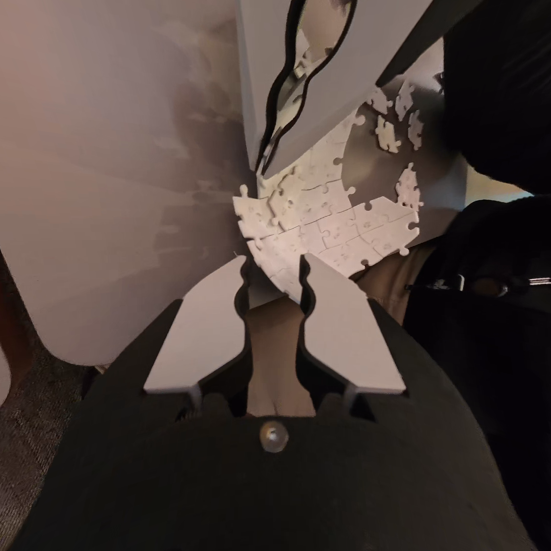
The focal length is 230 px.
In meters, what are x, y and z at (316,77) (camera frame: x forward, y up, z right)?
(0.090, 0.077, 0.016)

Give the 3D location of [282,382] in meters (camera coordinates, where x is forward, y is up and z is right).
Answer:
(0.216, -0.100, 0.007)

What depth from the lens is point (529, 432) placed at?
0.189 meters

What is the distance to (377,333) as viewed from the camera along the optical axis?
0.077m

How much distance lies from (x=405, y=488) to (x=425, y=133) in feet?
1.156

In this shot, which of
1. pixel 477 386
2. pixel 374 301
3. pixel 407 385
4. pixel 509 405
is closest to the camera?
pixel 407 385

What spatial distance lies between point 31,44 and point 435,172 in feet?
1.221

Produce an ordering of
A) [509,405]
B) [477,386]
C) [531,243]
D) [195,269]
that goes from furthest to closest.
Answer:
[531,243], [477,386], [509,405], [195,269]

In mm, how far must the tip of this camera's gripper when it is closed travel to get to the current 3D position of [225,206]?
48

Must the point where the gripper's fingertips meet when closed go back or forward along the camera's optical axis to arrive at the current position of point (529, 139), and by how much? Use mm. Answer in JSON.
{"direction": "forward", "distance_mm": 113}

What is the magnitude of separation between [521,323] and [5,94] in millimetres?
354

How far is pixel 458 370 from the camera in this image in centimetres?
23.5

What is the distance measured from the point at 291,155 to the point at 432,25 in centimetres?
6.3

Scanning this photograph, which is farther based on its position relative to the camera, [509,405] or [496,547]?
[509,405]

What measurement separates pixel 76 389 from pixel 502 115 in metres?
1.023

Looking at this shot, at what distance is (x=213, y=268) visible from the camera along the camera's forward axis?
14.9cm

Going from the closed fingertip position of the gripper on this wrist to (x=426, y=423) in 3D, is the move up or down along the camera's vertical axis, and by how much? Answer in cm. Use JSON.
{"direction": "down", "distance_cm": 4.5}

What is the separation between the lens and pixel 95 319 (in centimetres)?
11.8

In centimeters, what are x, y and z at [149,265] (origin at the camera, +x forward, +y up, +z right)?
(12.9, 0.5, -7.0)

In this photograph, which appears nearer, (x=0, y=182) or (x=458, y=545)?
(x=458, y=545)

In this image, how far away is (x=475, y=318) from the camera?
23.1 cm

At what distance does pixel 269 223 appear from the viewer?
6.11 inches

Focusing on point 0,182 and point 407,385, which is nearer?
point 407,385

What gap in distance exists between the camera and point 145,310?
130 millimetres

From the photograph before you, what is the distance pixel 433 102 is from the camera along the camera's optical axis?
282 mm

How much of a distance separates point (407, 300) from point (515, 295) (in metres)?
0.105

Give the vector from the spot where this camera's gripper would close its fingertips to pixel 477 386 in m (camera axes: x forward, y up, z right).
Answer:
(0.078, -0.116, 0.192)
